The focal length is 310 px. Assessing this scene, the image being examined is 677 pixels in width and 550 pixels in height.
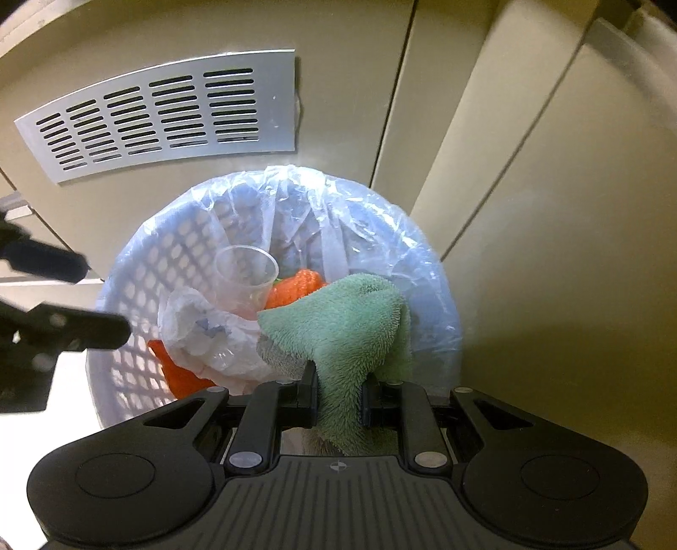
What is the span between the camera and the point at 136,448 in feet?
0.163

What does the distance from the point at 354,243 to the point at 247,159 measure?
3.69 inches

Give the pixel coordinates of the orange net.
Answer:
[295,290]

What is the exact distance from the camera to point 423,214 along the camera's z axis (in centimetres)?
23.8

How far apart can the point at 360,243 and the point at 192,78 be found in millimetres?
150

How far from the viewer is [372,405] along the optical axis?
0.094 metres

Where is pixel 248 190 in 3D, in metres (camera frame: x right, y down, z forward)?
(-0.054, -0.065, 0.194)

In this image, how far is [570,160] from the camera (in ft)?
0.282

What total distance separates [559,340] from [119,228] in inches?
13.07

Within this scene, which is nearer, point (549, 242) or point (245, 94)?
point (549, 242)

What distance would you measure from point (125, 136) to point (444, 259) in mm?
238

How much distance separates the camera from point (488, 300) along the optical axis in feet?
0.506

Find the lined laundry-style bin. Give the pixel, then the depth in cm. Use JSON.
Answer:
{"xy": [139, 271], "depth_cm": 18.0}

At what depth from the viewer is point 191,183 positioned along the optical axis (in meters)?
0.210

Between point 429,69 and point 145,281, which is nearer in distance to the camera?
point 429,69

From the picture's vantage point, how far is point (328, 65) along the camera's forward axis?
0.140 m

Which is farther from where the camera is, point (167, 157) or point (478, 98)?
point (167, 157)

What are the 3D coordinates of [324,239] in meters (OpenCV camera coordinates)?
(-0.005, -0.036, 0.218)

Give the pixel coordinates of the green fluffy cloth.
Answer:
[351, 322]

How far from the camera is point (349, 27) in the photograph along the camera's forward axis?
0.118 metres
